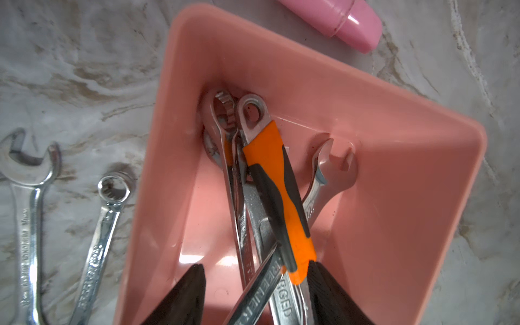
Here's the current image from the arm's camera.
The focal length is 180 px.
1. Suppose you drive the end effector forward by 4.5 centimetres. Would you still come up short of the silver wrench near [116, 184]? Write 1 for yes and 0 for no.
1
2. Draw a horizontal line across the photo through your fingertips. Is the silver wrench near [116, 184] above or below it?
Above.
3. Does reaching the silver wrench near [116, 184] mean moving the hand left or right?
Left.
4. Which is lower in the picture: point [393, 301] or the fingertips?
Point [393, 301].
